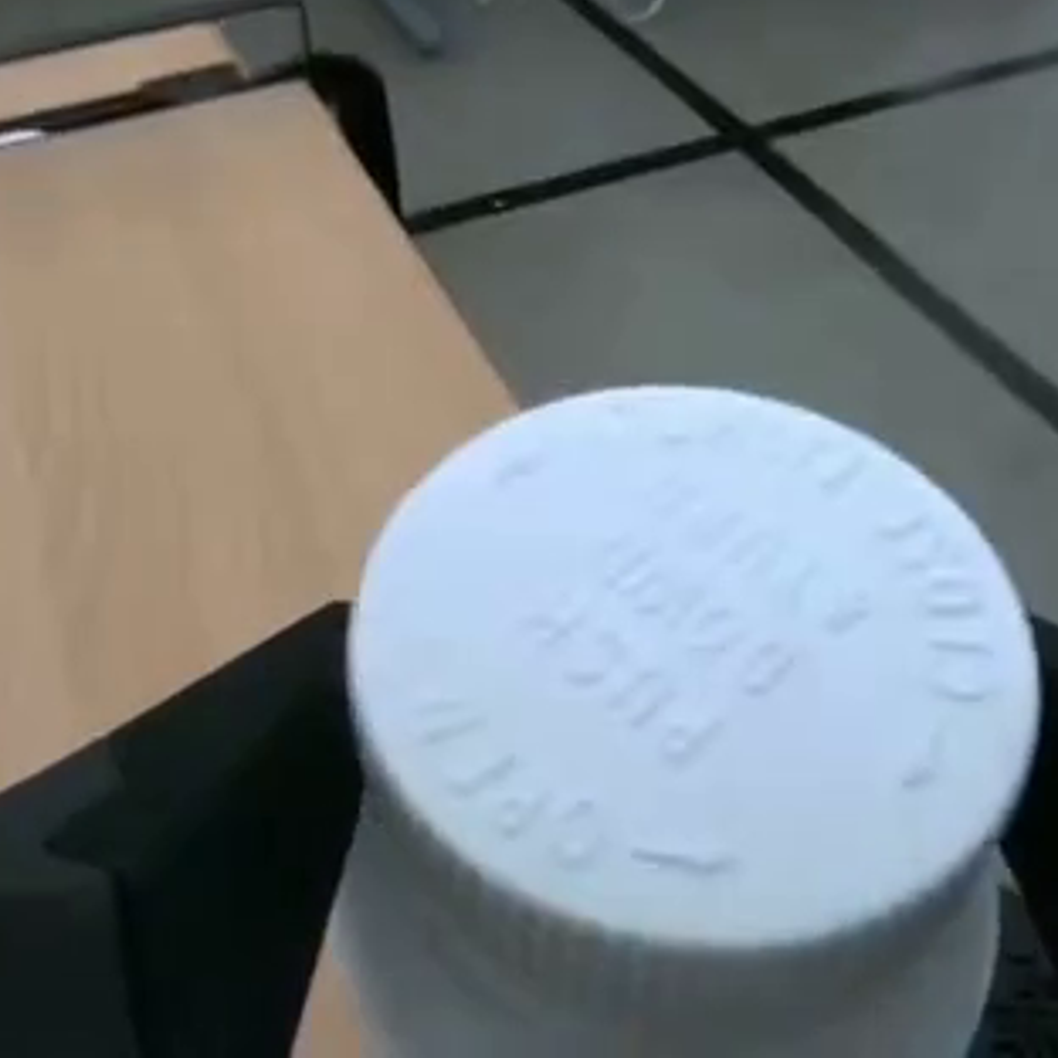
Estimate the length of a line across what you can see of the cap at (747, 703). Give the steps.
True size: about 4.9 cm
Edges: (354, 703), (1035, 703)
Apparent size = 1035 - 354 = 681 px
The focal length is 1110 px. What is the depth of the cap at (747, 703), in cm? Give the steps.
Distance = focal length * true size / apparent size = 1110 * 4.9 / 681 = 8.0 cm
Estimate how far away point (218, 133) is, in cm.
38.3
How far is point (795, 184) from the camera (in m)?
2.108
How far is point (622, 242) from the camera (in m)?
1.974
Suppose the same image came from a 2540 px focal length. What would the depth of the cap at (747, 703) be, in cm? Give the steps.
Distance = focal length * true size / apparent size = 2540 * 4.9 / 681 = 18.3 cm
